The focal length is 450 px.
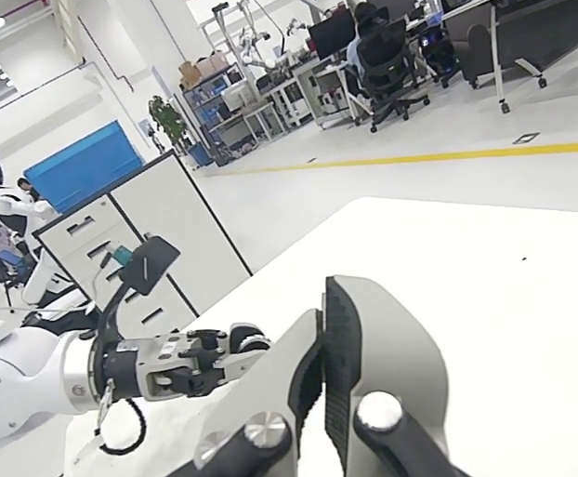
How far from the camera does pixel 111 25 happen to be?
6598mm

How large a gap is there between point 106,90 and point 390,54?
4.31 metres

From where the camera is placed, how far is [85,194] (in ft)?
6.52

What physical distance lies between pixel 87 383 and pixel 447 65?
533.9cm

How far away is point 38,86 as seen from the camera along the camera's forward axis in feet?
21.65

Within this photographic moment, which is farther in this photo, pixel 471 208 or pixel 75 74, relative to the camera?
pixel 75 74

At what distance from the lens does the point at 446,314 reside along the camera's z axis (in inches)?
15.65

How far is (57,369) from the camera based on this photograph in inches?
15.44

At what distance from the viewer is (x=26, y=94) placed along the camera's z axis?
6.41 m

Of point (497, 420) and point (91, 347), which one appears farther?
point (91, 347)

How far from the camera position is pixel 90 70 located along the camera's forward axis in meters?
6.65

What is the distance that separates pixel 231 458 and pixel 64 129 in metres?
7.39

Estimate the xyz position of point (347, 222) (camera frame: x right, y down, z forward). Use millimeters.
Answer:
(95, -21, 721)

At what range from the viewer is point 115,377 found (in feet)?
1.31

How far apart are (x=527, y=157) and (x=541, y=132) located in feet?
0.99

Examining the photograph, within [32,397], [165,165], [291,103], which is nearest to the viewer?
[32,397]

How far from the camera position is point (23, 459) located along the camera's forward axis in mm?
2377

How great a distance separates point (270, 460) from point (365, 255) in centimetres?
52.5

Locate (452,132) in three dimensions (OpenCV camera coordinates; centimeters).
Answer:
(120.1, -75.5, 337.1)

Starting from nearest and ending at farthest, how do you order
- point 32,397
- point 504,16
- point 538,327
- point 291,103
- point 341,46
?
1. point 538,327
2. point 32,397
3. point 504,16
4. point 341,46
5. point 291,103

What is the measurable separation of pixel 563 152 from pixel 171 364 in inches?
93.32

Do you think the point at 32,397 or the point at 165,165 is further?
the point at 165,165

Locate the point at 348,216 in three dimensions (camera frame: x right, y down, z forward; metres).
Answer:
(0.099, -0.032, 0.744)
